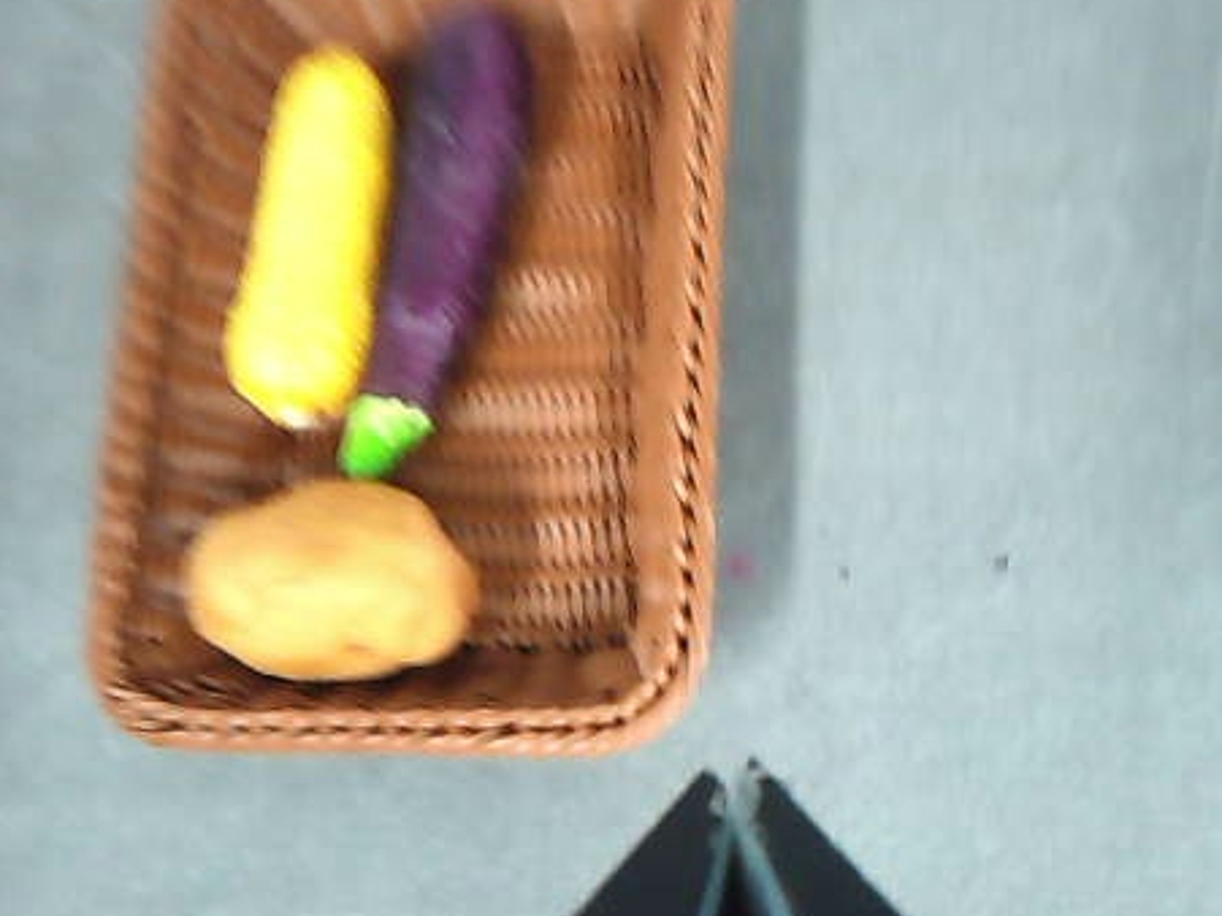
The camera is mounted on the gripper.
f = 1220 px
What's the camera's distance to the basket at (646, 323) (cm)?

Somewhere near 41.6 centimeters.

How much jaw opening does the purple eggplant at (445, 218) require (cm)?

About 3.3 centimeters across.

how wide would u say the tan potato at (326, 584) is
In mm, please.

Looks like 87 millimeters.

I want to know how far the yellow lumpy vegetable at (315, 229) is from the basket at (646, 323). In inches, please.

Looks like 4.4 inches.

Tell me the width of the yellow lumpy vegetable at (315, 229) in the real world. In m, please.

Just about 0.041 meters.

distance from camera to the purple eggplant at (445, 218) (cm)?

Somewhere near 39.8 centimeters.

